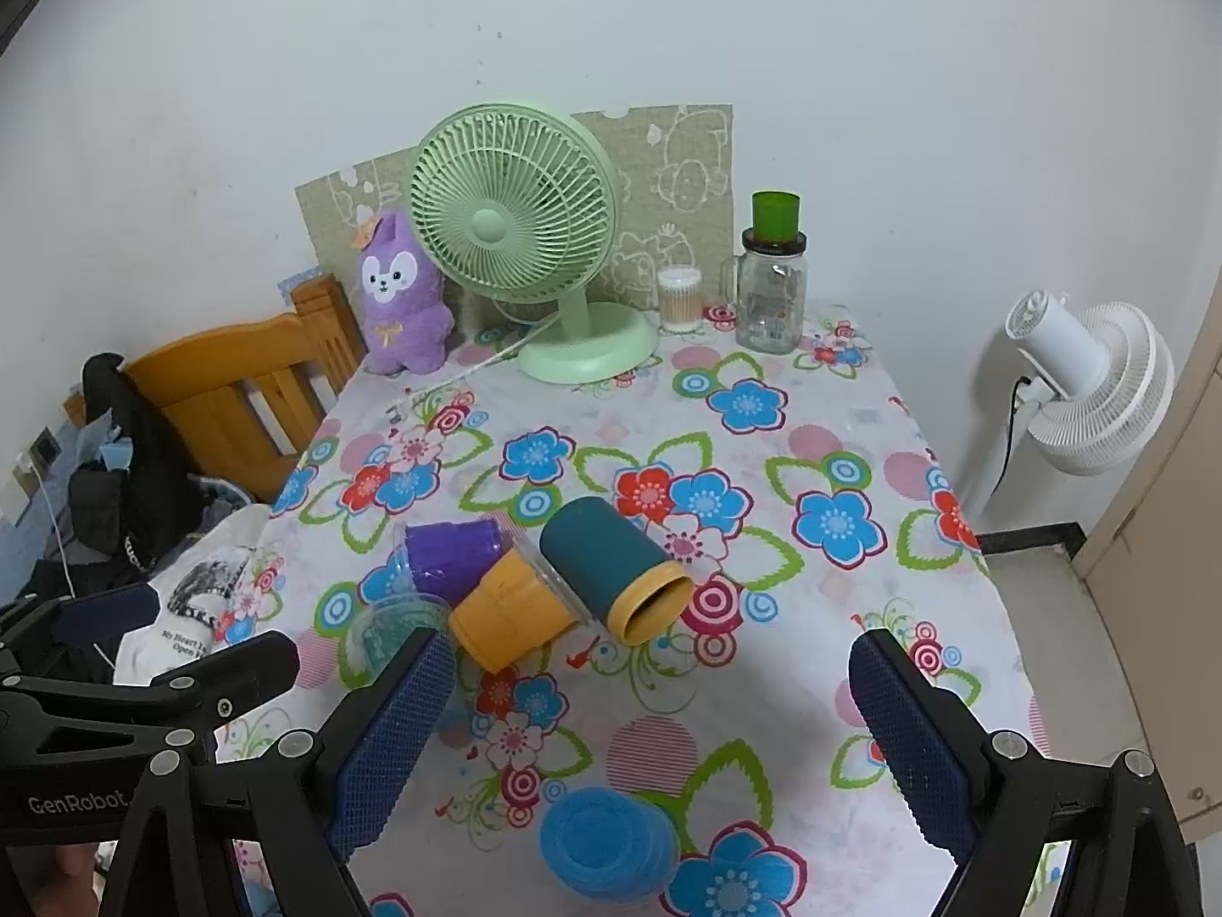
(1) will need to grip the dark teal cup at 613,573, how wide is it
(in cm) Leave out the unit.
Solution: 6.5
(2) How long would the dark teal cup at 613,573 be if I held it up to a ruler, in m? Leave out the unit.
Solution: 0.119
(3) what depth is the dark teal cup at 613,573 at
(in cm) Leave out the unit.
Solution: 34.0
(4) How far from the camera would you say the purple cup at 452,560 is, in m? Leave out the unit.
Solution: 0.356
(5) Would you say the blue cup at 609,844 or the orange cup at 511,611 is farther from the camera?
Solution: orange cup
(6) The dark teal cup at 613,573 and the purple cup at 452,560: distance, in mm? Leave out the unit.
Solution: 120
